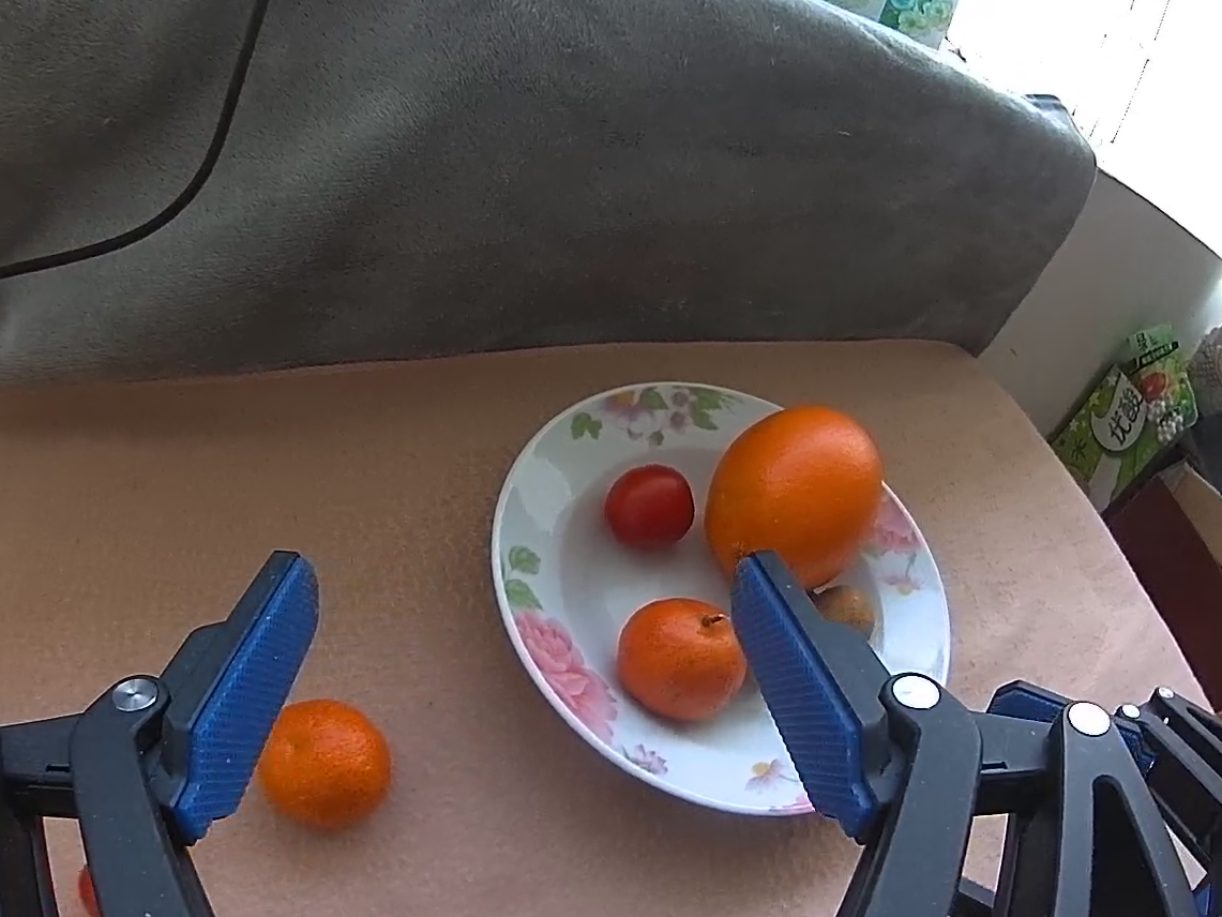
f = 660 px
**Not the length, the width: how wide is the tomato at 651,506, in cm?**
About 3.4cm.

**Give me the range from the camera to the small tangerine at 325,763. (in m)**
Approximately 0.140m.

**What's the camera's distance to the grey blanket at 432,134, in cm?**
19.6cm from the camera.

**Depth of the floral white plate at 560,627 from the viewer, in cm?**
19.3cm, roughly.

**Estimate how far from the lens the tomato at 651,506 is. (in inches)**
Roughly 9.0in from the viewpoint.

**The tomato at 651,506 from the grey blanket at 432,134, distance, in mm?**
Close to 146mm.

